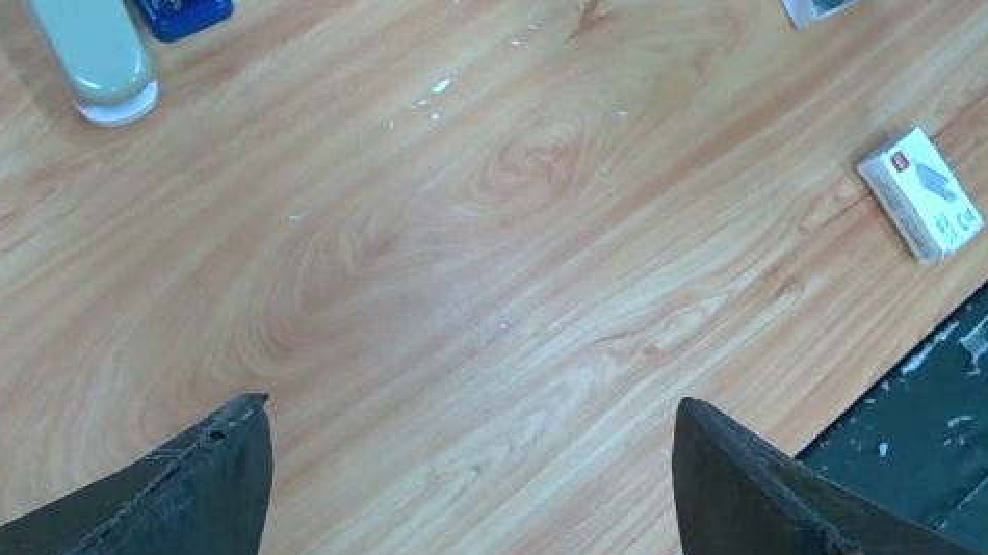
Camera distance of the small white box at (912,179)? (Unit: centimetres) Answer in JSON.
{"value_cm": 39.3}
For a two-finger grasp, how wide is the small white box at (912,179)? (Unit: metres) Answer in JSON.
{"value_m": 0.033}
